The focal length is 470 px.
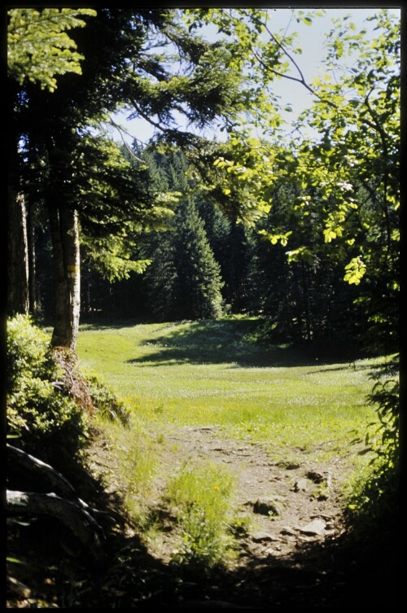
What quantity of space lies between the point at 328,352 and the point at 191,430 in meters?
33.1

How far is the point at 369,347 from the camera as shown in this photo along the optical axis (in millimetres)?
5246

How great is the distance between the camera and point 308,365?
35938 mm

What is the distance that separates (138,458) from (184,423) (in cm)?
484

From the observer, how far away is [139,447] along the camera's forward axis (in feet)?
26.9

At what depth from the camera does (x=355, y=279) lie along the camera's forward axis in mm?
5914

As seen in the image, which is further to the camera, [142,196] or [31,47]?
[142,196]

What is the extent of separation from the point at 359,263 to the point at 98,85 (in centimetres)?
539

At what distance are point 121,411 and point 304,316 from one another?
36068mm

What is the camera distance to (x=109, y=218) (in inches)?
344

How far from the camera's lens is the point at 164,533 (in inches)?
229

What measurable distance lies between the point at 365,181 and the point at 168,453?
20.2ft

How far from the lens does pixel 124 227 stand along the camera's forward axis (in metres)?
8.54

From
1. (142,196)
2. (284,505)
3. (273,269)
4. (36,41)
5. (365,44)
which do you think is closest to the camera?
(36,41)

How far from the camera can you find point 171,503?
6.56 metres

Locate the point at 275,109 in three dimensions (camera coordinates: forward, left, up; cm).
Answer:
(595, -91, 248)

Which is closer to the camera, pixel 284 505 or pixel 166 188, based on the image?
pixel 284 505

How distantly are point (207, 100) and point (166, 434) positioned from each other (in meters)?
7.09

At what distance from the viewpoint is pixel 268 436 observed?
11336 mm

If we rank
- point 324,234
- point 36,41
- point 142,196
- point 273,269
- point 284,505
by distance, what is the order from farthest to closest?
point 273,269 > point 142,196 > point 284,505 > point 324,234 > point 36,41

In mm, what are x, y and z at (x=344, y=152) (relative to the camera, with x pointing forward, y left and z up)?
(4715, -1412, 1538)

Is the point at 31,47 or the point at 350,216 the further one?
the point at 350,216

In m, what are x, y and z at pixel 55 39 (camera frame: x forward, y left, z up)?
(3.60, 1.13, 2.04)
